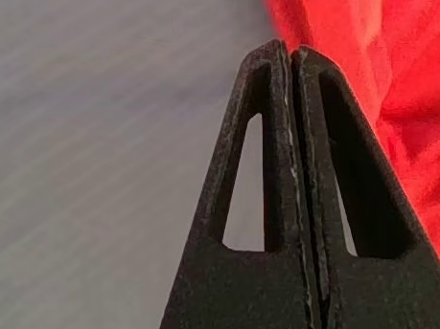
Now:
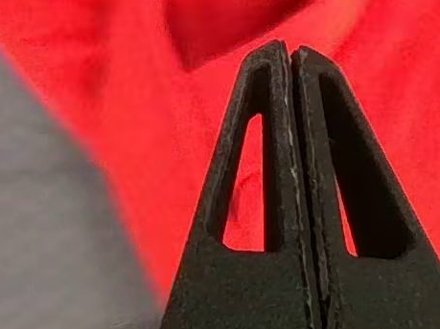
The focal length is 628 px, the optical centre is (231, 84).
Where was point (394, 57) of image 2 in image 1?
out of view
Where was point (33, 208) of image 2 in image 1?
out of view
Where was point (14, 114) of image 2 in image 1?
out of view
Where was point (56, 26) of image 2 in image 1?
out of view
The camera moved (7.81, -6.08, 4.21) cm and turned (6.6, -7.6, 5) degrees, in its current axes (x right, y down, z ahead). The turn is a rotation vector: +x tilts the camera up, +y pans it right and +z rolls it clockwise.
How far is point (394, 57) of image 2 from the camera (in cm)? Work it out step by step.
In image 1: out of view, so can't triangulate
Estimated depth ≈ 21.5 cm
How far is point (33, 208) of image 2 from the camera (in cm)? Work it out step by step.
In image 1: out of view, so can't triangulate
Estimated depth ≈ 20.1 cm
